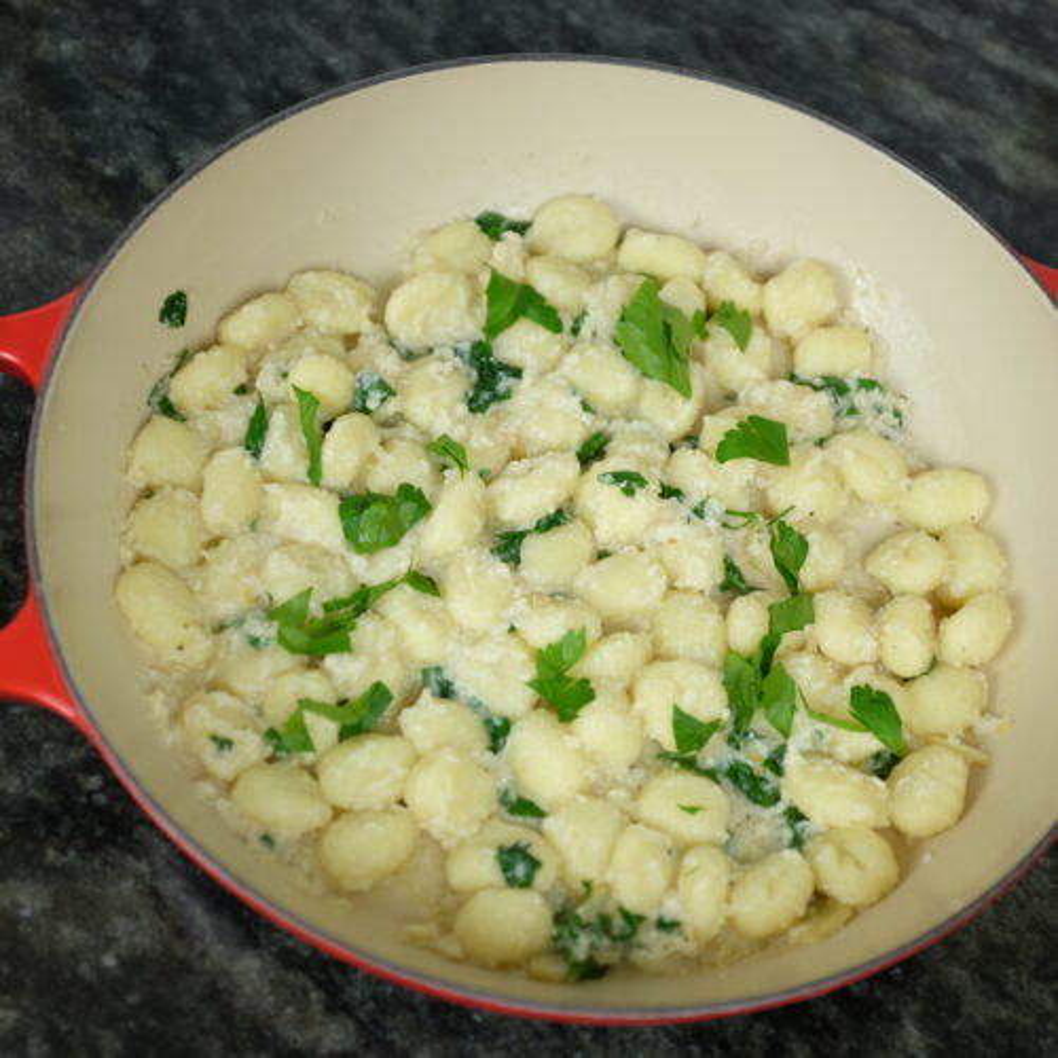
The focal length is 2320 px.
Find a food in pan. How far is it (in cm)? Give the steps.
Pixel: (568, 595)
Endpoints: (130, 449), (987, 722)
Size in pixels = sqrt((987 - 130)^2 + (722 - 449)^2) = 899 px
Real size ≈ 24.0 cm
Distance from the camera = focal length * real size / size in pixels = 2320 * 24.0 / 899 = 61.9 cm
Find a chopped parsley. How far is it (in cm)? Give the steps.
Pixel: (657, 337)
Endpoints: (635, 293), (686, 396)
Size in pixels = sqrt((686 - 635)^2 + (396 - 293)^2) = 115 px
Real size ≈ 3.3 cm
Distance from the camera = focal length * real size / size in pixels = 2320 * 3.3 / 115 = 66.6 cm
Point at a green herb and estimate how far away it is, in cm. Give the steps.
Pixel: (337, 714)
Endpoints: (269, 741), (392, 697)
Size in pixels = sqrt((392 - 269)^2 + (741 - 697)^2) = 131 px
Real size ≈ 3.3 cm
Distance from the camera = focal length * real size / size in pixels = 2320 * 3.3 / 131 = 58.4 cm
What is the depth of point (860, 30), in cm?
79.3
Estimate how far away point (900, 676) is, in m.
0.62
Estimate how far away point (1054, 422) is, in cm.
64.0
